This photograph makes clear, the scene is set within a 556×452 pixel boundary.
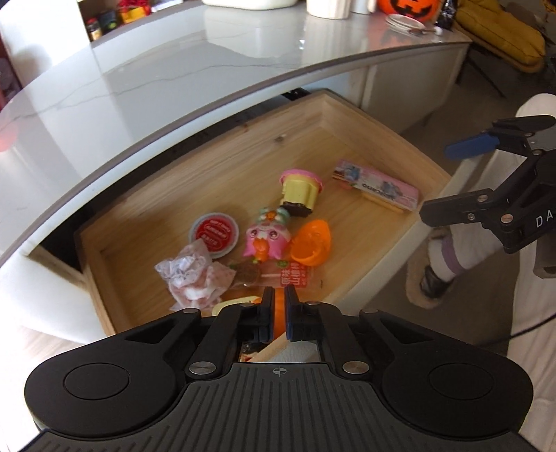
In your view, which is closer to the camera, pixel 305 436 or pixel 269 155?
pixel 305 436

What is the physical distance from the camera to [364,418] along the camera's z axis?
0.046m

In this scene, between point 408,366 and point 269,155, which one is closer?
point 408,366

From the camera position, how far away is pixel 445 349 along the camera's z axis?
2.54 inches

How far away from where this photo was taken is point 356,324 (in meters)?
0.088

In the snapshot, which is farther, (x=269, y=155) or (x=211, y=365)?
(x=269, y=155)

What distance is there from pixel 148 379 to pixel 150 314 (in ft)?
0.830

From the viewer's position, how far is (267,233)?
305mm

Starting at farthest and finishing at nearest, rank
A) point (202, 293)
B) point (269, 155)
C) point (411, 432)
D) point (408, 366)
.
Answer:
point (269, 155) > point (202, 293) > point (408, 366) > point (411, 432)

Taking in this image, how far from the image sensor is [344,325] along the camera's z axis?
0.085 meters

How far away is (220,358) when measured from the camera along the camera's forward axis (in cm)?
6.7

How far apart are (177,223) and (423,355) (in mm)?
325

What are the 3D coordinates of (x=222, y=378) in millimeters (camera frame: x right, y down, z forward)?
(-14, 36, 60)

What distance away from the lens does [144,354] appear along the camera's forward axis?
0.216 feet

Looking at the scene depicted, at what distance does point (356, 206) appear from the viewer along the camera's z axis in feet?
1.150

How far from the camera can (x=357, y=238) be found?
0.328 meters

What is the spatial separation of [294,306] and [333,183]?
29.4 cm

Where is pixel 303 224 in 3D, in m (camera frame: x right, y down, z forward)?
(0.035, -0.020, 0.335)

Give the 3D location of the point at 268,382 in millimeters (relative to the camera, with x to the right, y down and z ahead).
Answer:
(-2, 36, 59)

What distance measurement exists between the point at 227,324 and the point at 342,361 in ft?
0.131

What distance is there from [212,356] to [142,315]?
25.7 cm

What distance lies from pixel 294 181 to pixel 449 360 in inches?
11.71

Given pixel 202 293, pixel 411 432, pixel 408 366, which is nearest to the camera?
pixel 411 432
